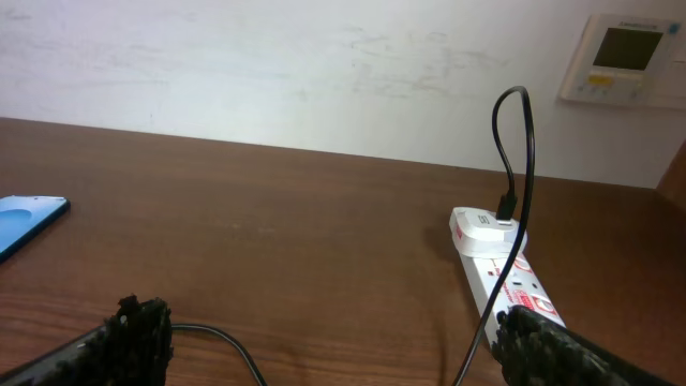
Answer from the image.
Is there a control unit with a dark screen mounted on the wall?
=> Yes, at the upper right.
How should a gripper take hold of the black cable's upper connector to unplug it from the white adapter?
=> Grip the plug, not the cord.
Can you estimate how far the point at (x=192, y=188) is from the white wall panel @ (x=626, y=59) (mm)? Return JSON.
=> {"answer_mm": 663}
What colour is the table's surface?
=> The table's surface is brown.
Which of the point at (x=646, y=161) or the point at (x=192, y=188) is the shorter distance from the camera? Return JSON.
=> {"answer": "point at (x=192, y=188)"}
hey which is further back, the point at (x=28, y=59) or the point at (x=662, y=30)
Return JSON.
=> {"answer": "point at (x=28, y=59)"}
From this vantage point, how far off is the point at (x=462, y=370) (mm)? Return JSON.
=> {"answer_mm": 273}
